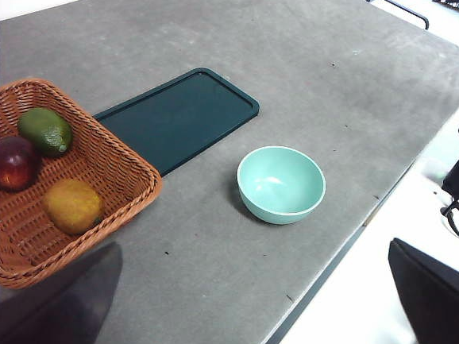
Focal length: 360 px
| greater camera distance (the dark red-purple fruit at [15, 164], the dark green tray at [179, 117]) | the dark green tray |
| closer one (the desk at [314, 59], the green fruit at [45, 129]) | the green fruit |
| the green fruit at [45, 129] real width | 5 cm |
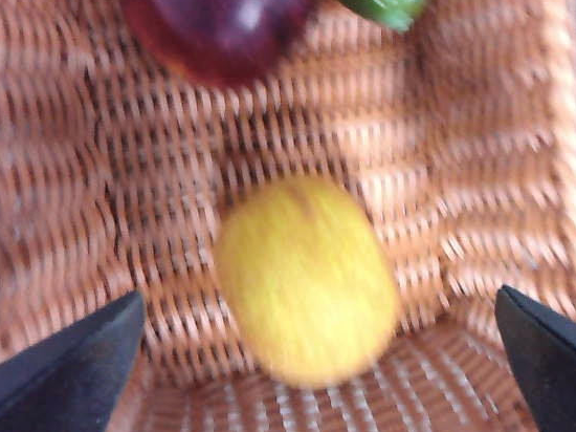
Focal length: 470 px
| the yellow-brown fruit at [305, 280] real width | 5 cm |
